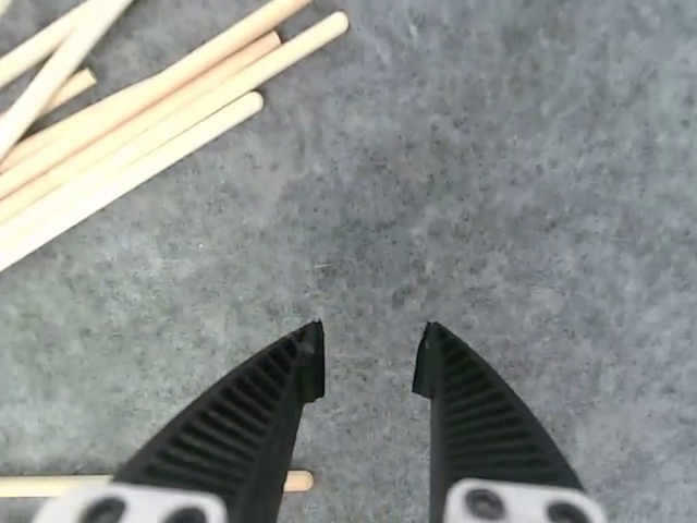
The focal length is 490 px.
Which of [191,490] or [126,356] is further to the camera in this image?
[126,356]

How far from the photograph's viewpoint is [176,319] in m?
0.146

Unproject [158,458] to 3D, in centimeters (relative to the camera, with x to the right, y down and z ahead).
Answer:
(-3.1, 3.4, 8.4)

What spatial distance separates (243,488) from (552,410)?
104 millimetres

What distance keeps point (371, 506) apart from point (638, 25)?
15.7 cm

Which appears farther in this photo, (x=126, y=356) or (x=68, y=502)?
(x=126, y=356)

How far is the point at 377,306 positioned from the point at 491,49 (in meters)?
0.078

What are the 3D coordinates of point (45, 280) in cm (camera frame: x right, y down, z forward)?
(-8.8, 0.6, 14.6)

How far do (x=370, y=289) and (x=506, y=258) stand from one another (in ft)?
0.131

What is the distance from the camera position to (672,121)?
136 millimetres

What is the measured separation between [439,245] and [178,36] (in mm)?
93

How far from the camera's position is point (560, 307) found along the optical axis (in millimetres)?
143

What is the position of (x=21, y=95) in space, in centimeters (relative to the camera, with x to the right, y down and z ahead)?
(-9.1, -4.6, 13.9)

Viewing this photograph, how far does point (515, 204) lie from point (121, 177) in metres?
0.111

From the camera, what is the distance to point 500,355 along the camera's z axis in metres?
0.145

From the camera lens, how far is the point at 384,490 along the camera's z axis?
151 mm

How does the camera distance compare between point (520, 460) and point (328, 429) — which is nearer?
point (520, 460)

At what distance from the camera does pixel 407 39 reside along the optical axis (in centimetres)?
13.5

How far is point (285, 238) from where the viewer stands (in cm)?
14.2

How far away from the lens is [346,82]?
13.7 centimetres

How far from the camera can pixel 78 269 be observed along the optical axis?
0.145 metres
